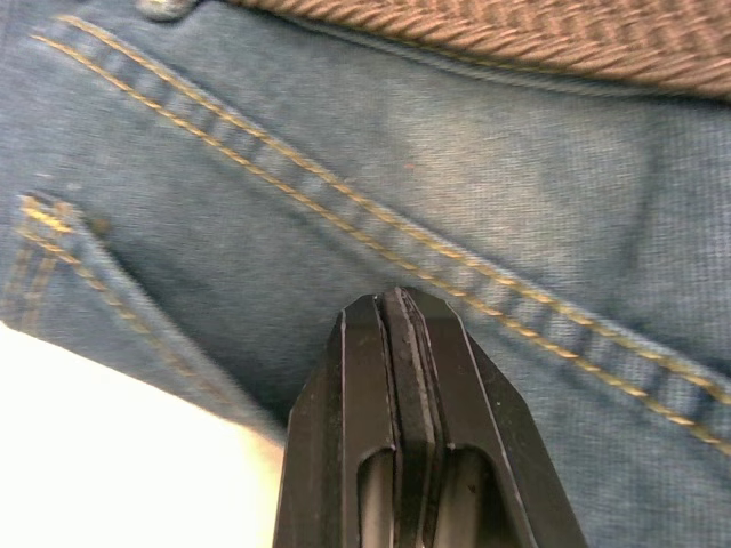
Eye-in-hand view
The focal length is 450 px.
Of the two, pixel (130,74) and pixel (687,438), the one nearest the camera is pixel (687,438).
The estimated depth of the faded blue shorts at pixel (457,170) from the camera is 103 mm.
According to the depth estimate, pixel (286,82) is 118 mm from the camera.
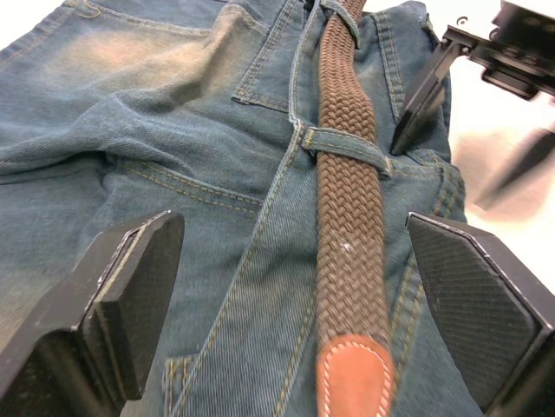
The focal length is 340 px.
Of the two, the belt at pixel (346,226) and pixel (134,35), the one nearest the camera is the belt at pixel (346,226).
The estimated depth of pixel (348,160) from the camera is 180 mm.
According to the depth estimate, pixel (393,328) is 154 mm from the camera.
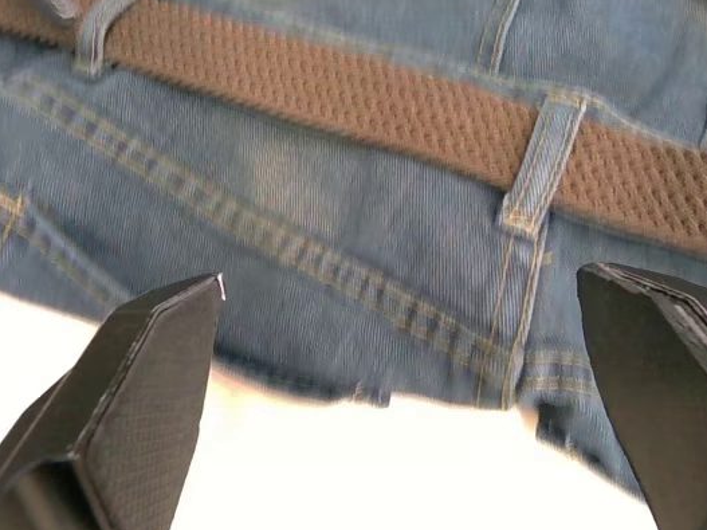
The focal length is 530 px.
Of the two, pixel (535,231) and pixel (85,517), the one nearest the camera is pixel (85,517).
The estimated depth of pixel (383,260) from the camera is 167 mm.
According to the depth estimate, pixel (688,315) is 69 mm from the camera.
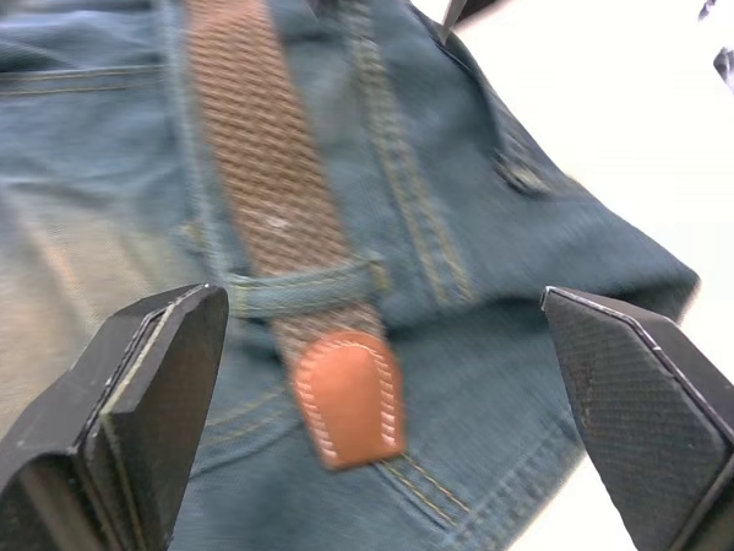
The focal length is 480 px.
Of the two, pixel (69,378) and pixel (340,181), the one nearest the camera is pixel (69,378).
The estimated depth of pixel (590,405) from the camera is 84 mm.
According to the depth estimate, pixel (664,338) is 72 mm from the camera.
